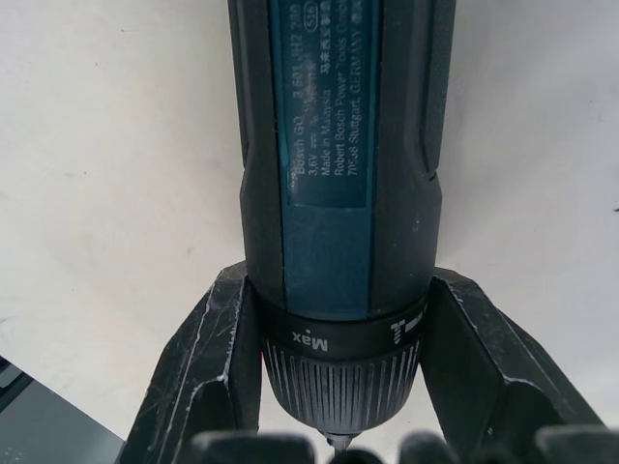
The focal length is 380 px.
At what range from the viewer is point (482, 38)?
0.069m

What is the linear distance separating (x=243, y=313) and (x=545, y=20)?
77mm

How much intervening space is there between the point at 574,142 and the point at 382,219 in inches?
1.88

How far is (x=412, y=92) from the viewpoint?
2.27 inches

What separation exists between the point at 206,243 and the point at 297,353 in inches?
1.65

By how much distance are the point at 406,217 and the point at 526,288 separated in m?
0.049

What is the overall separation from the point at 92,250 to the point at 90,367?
5.0 cm

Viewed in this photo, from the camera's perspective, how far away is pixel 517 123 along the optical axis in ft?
0.250

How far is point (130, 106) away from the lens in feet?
0.282

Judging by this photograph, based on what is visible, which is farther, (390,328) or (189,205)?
(189,205)

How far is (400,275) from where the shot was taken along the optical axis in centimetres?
6.7

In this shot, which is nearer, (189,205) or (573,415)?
(573,415)

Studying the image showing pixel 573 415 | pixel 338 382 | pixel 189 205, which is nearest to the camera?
pixel 573 415

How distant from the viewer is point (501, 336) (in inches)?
2.56

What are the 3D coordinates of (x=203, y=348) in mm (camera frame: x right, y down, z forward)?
(-18, 19, 63)

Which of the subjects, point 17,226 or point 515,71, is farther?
point 17,226

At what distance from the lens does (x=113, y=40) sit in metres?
0.079

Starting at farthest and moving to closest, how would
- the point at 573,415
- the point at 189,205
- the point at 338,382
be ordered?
the point at 189,205 > the point at 338,382 > the point at 573,415

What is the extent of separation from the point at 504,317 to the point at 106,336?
117 millimetres

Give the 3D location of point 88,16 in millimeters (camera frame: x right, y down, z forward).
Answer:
(-46, -45, 78)

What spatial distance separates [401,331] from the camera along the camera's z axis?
0.073 metres

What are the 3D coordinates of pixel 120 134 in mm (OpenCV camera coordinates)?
(-45, -23, 90)

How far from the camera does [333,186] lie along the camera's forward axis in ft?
0.198
